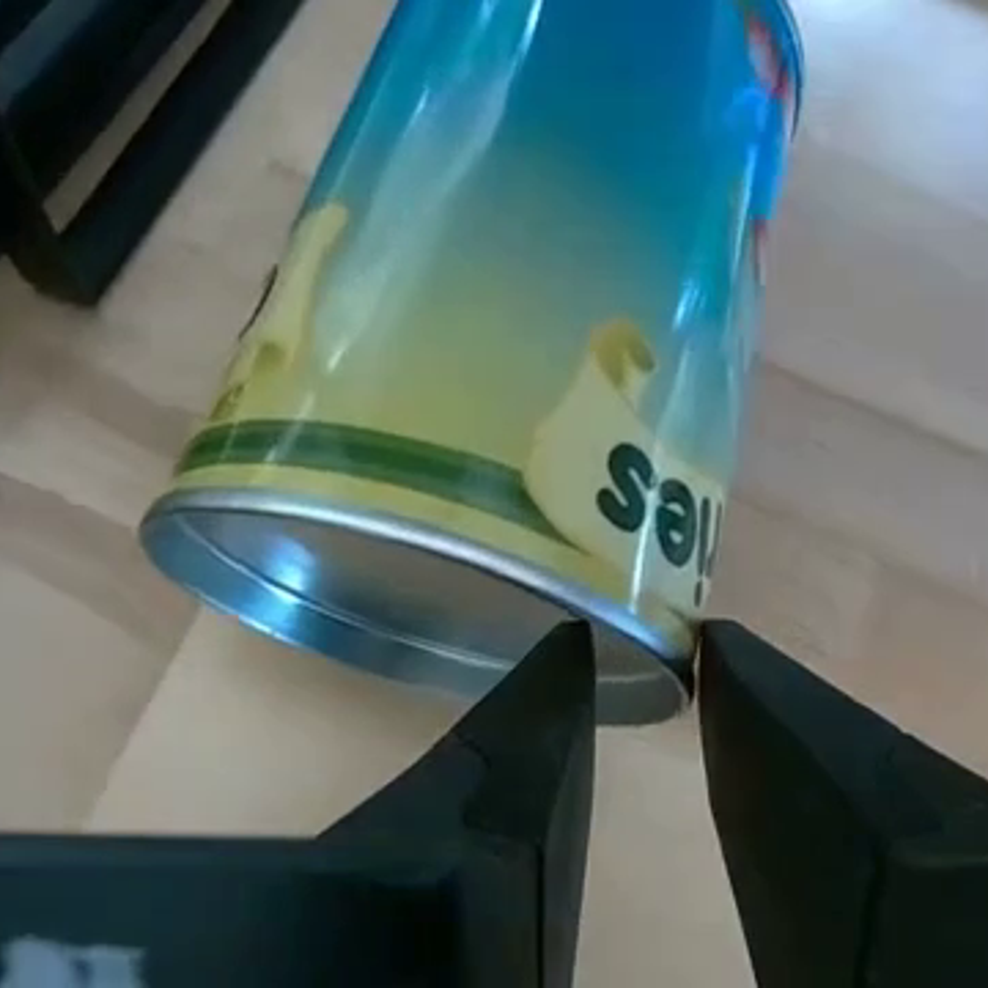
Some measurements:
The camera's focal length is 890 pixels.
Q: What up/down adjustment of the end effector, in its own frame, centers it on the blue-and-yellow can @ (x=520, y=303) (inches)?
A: 1.7 inches up
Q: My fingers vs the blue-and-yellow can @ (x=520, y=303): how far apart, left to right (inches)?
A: 0.5 inches to the left
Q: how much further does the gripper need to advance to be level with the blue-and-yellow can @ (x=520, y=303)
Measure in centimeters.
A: about 0.5 centimeters
